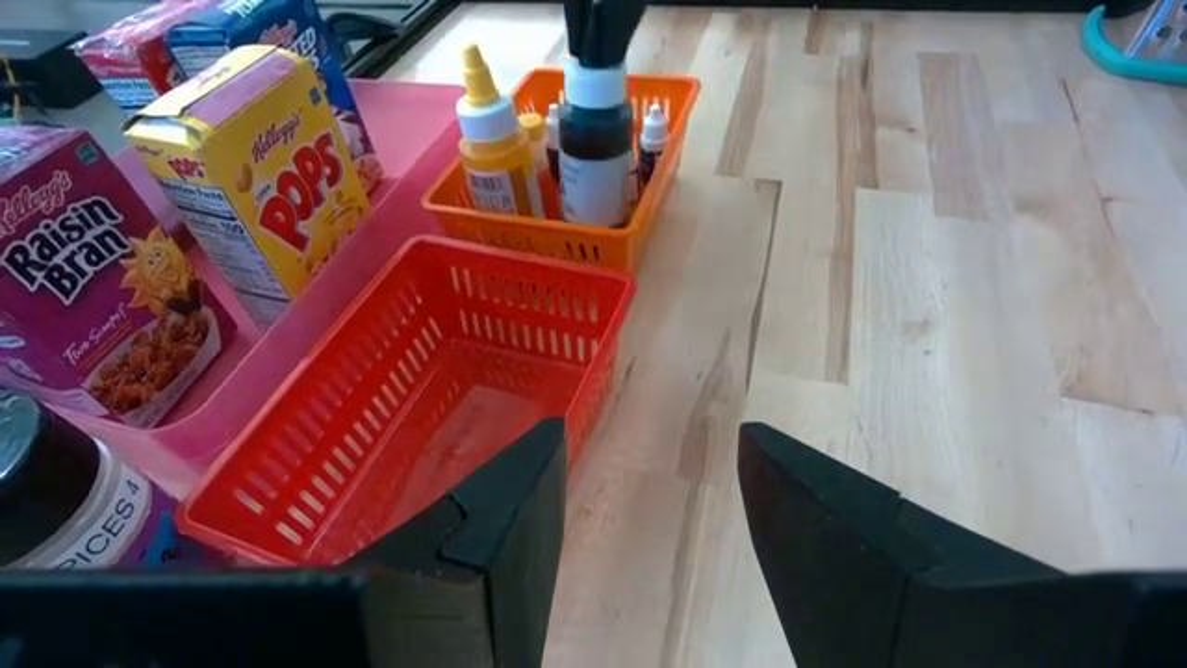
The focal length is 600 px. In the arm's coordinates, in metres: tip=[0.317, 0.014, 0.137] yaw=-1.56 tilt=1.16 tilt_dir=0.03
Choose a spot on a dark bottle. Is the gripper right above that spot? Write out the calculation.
Dark bottle: at (594, 143)
Spot straight below the gripper: below the picture
Offset right in the picture ≈ -0.015 m
Offset up in the picture ≈ 0.193 m
Picture right, in the arm's axes = (cos(yaw), sin(yaw)) = (cos(-1.56), sin(-1.56)) = (0.011, -1.000)
Picture up, in the arm's axes = (-sin(yaw), cos(yaw)) = (1.000, 0.011)
Move = offset right × picture right + offset up × picture up = -0.015 × (0.011, -1.000) + 0.193 × (1.000, 0.011) = (0.193, 0.017) m
New position = tip + move = (0.317, 0.014) + (0.193, 0.017) = (0.510, 0.031) m
Distance to move = √(0.193² + 0.017²) = 0.194 m
Lined up (within 0.02 m)? 0.194 ≥ 0.02, so no
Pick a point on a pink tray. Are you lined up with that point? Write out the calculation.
Pink tray: at (271, 360)
Spot straight below the gripper: below the picture
Offset right in the picture ≈ -0.141 m
Offset up in the picture ≈ 0.096 m
Picture right, in the arm's axes = (cos(yaw), sin(yaw)) = (cos(-1.56), sin(-1.56)) = (0.011, -1.000)
Picture up, in the arm's axes = (-sin(yaw), cos(yaw)) = (1.000, 0.011)
Move = offset right × picture right + offset up × picture up = -0.141 × (0.011, -1.000) + 0.096 × (1.000, 0.011) = (0.094, 0.142) m
New position = tip + move = (0.317, 0.014) + (0.094, 0.142) = (0.411, 0.156) m
Distance to move = √(0.094² + 0.142²) = 0.170 m
Lined up (within 0.02 m)? 0.170 ≥ 0.02, so no
